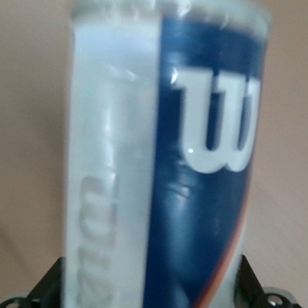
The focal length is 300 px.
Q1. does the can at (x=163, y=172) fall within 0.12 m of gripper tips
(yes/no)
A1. Yes

